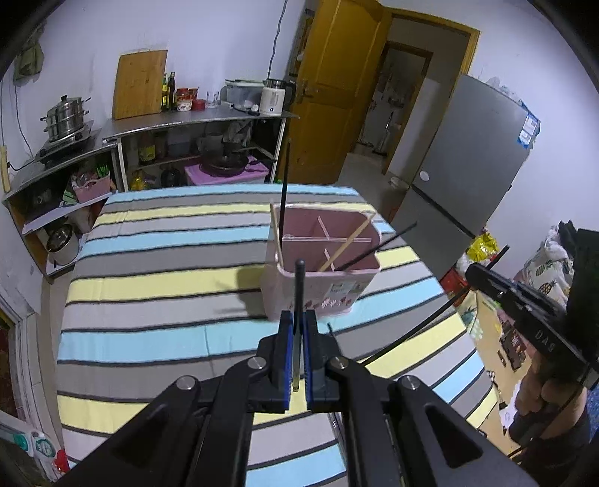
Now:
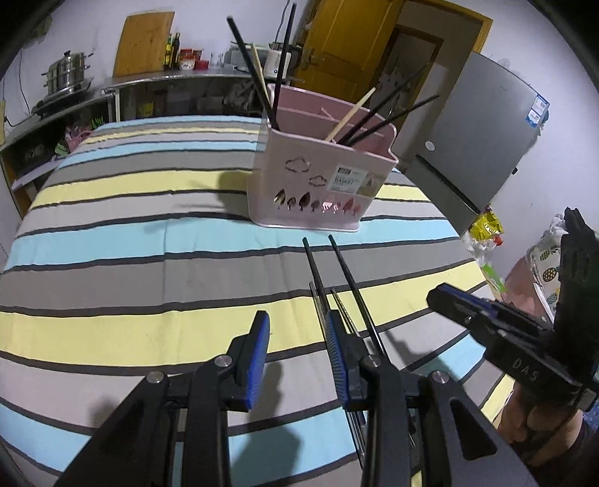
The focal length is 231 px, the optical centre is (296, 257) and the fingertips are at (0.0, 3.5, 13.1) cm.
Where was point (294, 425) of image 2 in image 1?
[303, 458]
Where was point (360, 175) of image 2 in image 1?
[350, 284]
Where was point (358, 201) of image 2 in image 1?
[349, 297]
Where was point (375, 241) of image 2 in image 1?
[365, 319]
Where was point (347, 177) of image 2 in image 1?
[340, 287]
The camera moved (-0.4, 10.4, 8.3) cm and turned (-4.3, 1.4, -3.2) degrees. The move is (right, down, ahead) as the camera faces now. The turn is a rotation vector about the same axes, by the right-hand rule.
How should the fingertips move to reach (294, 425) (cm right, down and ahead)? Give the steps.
Same point in image 1: (303, 458)
Lens distortion: too large to triangulate
Depth by eye ≈ 13.7 cm
Right of the camera ≈ -0.1 cm
Down from the camera ≈ 12.3 cm
From the fingertips = (right, down, depth) − fingertips = (-0.1, 12.3, 13.7) − (0.0, 3.5, 13.1) = (-0.1, 8.8, 0.6) cm
Would closing now pinch that exact spot? no
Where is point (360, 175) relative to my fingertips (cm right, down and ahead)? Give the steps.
Same point in image 1: (350, 284)
Lens distortion: too large to triangulate
Depth by eye ≈ 22.6 cm
Right of the camera ≈ 6.7 cm
Down from the camera ≈ -8.6 cm
From the fingertips = (right, down, depth) − fingertips = (6.7, -8.6, 22.6) − (0.0, 3.5, 13.1) = (6.7, -12.1, 9.5) cm
Would closing now pinch that exact spot? no
